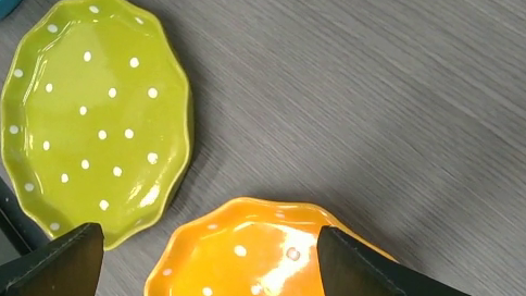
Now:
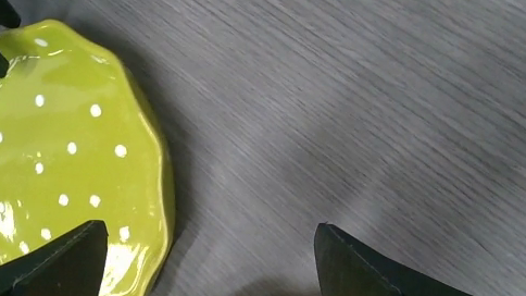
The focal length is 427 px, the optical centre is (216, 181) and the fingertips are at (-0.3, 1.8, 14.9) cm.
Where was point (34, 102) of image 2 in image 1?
[82, 58]
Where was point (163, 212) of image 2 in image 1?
[186, 137]
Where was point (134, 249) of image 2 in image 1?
[159, 170]
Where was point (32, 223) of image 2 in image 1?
[73, 156]
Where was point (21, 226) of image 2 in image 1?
[63, 160]
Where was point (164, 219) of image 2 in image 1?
[186, 142]
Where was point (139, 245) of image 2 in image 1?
[163, 167]
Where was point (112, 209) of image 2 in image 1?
[143, 139]
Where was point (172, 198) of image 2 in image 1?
[192, 128]
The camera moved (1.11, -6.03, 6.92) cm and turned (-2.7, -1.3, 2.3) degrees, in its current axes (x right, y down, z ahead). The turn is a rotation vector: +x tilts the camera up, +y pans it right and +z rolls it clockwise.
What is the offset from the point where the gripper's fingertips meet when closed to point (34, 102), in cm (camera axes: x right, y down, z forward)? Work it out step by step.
Match in image 1: (82, 58)
Lens distortion: small
Corrected for the turn = (82, 58) rotated by (2.7, 1.3, -2.3) degrees = (85, 42)
Parallax in y = 42 - 102 = -60 px
Pixels from centre = 42 - 181 = -139 px
Depth = (focal length · move down - pixels from centre · move ahead) / parallax = (427 · (-6.03) - (-139) · 6.92) / (-60) = (-2574.81 - (-961.88)) / (-60) = -1612.93 / (-60) = 26.9 cm
Right of the camera ≈ -11.6 cm
Down from the camera ≈ -5.0 cm
From the fingertips = (right, down, depth) - fingertips = (-11.6, -5.0, 26.9) - (-0.3, 1.8, 14.9) = (-11.3, -6.8, 12.0) cm
Is that point where the fingertips would close? no
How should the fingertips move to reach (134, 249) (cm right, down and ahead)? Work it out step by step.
Match in image 1: (159, 170)
Lens distortion: small
Corrected for the turn = (159, 170) rotated by (2.7, 1.3, -2.3) degrees = (168, 152)
Parallax in y = 152 - 249 = -97 px
Pixels from centre = 152 - 181 = -29 px
Depth = (focal length · move down - pixels from centre · move ahead) / parallax = (427 · (-6.03) - (-29) · 6.92) / (-97) = (-2574.81 - (-200.68)) / (-97) = -2374.13 / (-97) = 24.5 cm
Right of the camera = (x - centre x) · depth / focal length = (134 - 216) · 24.5 / 427 = -4.7 cm
Down from the camera = (y - centre y) · depth / focal length = (249 - 181) · 24.5 / 427 = 3.9 cm
From the fingertips = (right, down, depth) - fingertips = (-4.7, 3.9, 24.5) - (-0.3, 1.8, 14.9) = (-4.4, 2.1, 9.6) cm
Is that point where the fingertips would close? no
